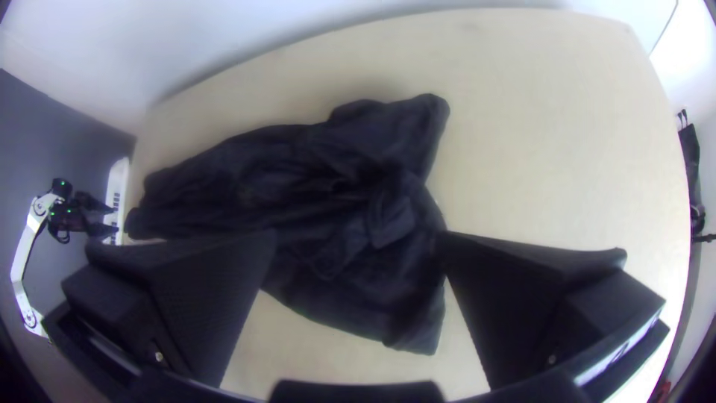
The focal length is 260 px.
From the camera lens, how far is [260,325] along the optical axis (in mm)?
269

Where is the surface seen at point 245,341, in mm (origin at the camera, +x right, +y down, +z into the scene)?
(-157, 235, 271)

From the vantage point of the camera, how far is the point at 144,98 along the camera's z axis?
0.71 m

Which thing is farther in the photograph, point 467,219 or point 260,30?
point 260,30

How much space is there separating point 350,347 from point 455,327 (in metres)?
0.11

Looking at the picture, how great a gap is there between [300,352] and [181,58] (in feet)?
2.39

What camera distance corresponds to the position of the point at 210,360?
0.05 metres

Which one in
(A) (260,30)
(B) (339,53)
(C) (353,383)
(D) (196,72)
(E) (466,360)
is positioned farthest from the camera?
(D) (196,72)

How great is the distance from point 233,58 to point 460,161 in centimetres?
60.2

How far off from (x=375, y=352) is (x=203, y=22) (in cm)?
66.6

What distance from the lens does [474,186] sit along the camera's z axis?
0.23 metres

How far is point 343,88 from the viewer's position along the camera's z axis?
0.31 m

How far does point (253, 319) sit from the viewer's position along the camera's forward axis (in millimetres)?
275

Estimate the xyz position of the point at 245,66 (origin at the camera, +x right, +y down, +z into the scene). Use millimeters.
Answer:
(-207, -192, 411)

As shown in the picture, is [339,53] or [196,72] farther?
[196,72]

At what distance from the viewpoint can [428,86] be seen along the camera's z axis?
0.27 metres

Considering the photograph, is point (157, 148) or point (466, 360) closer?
point (466, 360)

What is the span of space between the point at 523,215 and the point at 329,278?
0.19 metres

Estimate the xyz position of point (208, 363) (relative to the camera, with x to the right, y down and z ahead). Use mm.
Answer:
(-47, 60, 52)

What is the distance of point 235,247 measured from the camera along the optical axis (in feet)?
0.24

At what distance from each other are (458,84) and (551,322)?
0.27 m

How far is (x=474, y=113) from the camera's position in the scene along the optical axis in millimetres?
245

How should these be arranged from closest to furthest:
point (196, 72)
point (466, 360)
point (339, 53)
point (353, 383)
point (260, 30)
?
point (466, 360) < point (353, 383) < point (339, 53) < point (260, 30) < point (196, 72)
